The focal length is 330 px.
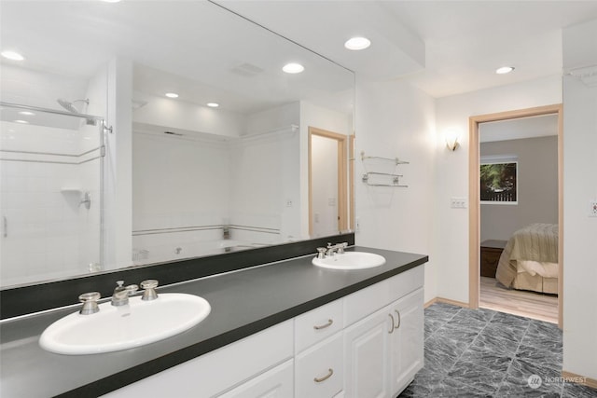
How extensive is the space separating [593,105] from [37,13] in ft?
9.98

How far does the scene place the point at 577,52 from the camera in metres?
2.20

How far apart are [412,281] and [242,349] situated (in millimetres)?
1374

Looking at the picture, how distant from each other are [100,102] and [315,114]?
1.37 m

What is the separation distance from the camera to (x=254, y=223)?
1.87 metres

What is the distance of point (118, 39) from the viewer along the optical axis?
1332 millimetres

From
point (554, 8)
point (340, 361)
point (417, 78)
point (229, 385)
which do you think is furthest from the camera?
point (417, 78)

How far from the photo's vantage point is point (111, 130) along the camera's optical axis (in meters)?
1.33

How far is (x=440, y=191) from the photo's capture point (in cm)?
385

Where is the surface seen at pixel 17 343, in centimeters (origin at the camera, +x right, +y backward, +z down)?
(-78, -91, 40)

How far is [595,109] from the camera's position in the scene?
84.8 inches

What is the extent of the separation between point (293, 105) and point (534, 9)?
1.60 m

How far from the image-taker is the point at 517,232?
4.27 metres

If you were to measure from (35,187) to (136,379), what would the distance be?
0.78 m

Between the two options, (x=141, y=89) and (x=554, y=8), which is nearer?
(x=141, y=89)

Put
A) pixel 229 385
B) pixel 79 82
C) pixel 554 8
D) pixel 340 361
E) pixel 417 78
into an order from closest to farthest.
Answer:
1. pixel 229 385
2. pixel 79 82
3. pixel 340 361
4. pixel 554 8
5. pixel 417 78

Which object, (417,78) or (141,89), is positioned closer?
(141,89)

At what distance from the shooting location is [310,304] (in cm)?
128

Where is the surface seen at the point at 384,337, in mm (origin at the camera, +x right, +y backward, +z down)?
(479, -1807, 771)

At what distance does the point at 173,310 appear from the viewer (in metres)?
1.23

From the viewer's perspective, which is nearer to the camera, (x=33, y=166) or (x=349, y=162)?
(x=33, y=166)

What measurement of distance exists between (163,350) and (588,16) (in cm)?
299

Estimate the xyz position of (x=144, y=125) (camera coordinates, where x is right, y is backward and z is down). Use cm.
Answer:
(-68, -143, -32)
